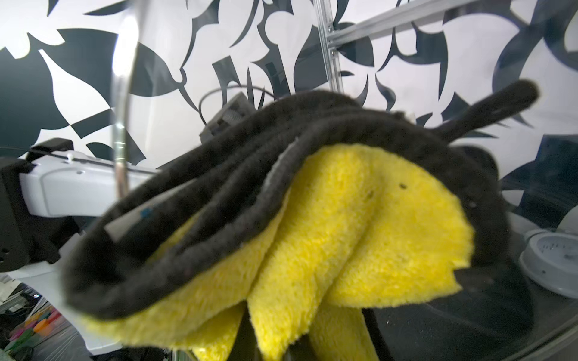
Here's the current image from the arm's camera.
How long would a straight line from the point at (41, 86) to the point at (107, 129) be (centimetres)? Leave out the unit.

13.0

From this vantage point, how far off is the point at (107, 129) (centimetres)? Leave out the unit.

50.7

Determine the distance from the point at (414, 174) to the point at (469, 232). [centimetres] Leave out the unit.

2.5

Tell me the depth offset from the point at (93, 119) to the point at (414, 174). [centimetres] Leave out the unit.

-42.7

